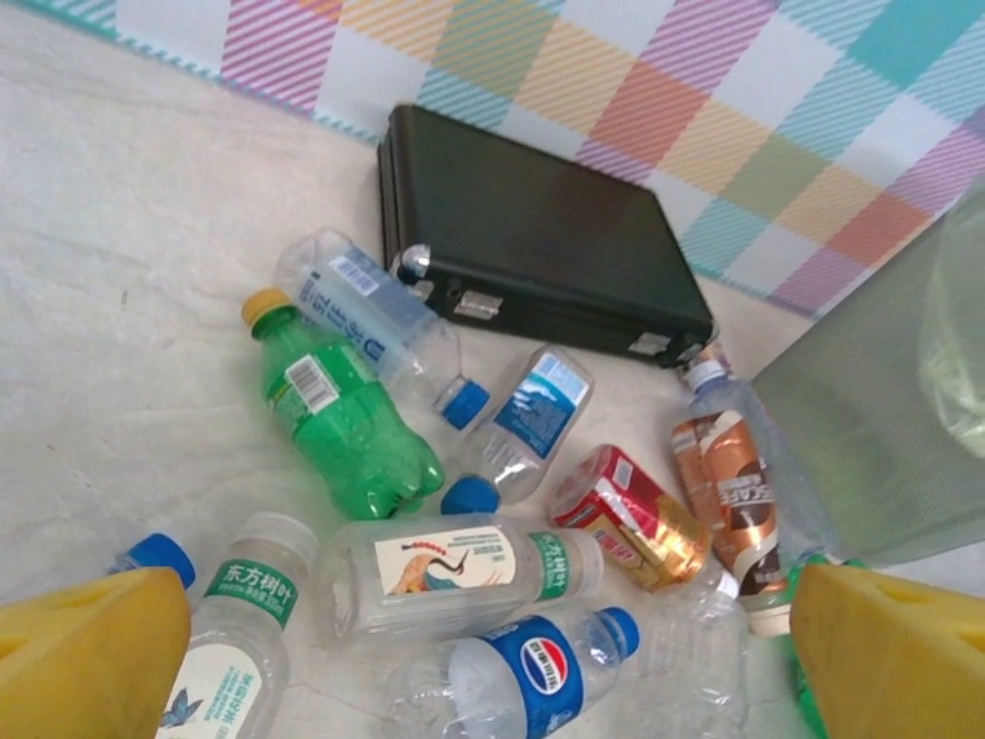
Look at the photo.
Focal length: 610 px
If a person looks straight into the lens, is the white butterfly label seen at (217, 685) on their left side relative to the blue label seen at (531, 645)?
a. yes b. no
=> b
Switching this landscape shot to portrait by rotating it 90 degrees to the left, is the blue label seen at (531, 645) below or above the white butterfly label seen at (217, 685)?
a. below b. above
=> b
